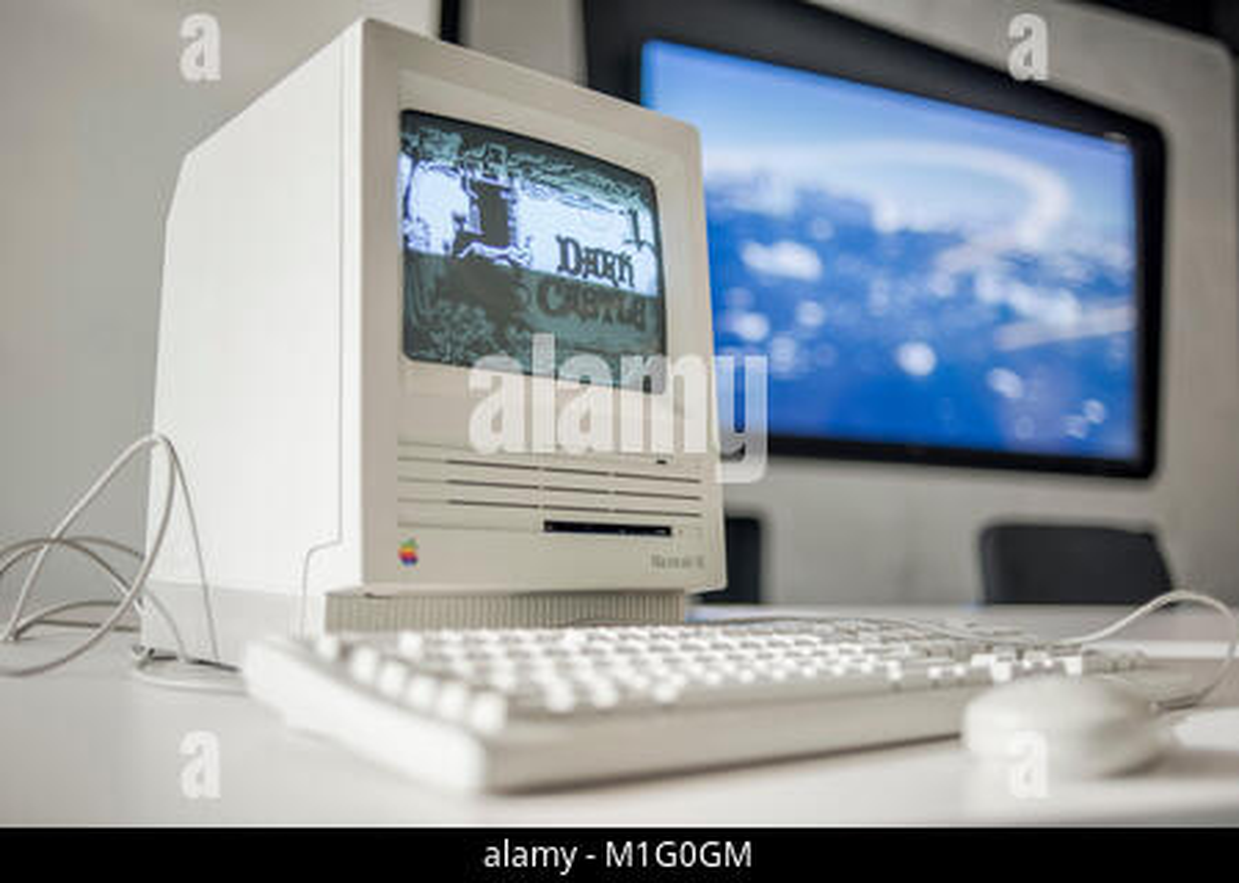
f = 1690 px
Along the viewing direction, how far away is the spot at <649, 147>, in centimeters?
113.2 cm
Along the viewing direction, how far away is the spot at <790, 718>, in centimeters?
77.8 cm
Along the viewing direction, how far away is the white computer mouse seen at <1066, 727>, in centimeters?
75.4 cm
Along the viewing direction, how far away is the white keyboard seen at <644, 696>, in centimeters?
74.6 cm
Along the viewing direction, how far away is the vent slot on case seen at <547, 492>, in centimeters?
102.7 cm
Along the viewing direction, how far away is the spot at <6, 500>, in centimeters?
132.6 cm
